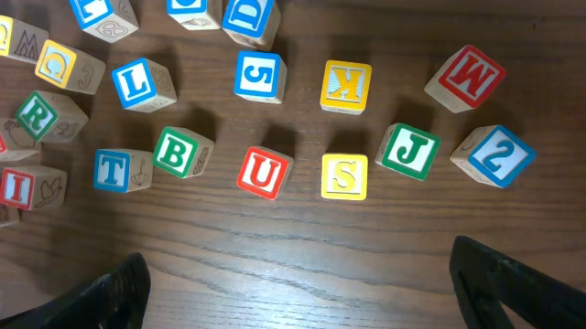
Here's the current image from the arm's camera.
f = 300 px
How far does the hand have to reach forward to get level with the yellow cube at (x=344, y=167)?
107 mm.
How far is it, along the gripper's heading, from the fingertips to the green-topped cube at (x=407, y=151)?
106 mm.
How far forward until the jaws are level with the yellow-topped end cube at (x=58, y=58)?
165 mm.
Would the tool's pointing direction hit within 41 mm of the green-topped cube at (x=407, y=151)? Return a boolean.
False
From the wrist camera view, is the yellow cube at (x=344, y=167) on the gripper's left side? Return a boolean.
False
The yellow-topped end cube at (x=58, y=58) is on the left or the right of the end effector?
Left.
